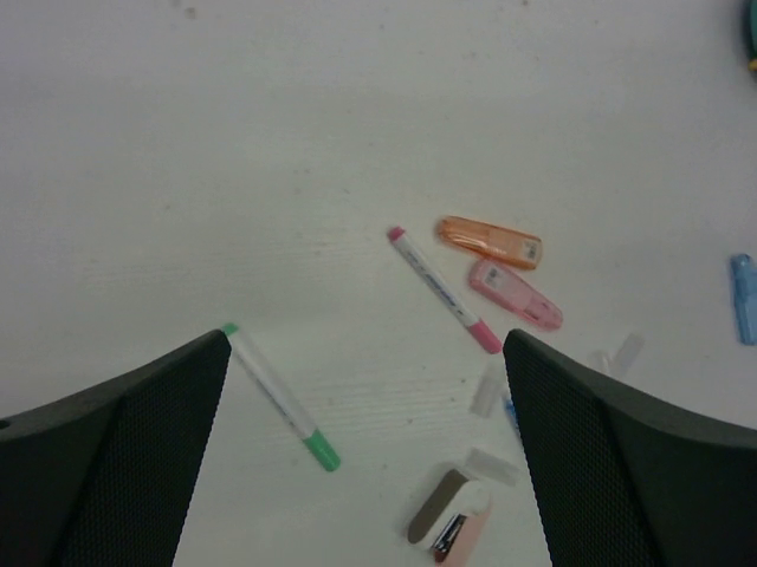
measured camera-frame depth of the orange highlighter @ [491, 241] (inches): 13.6
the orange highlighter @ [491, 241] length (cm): 8.7
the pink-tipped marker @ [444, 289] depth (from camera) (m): 0.340
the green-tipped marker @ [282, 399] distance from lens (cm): 30.5
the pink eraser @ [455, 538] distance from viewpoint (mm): 318
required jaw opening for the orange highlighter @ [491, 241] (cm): 2.6
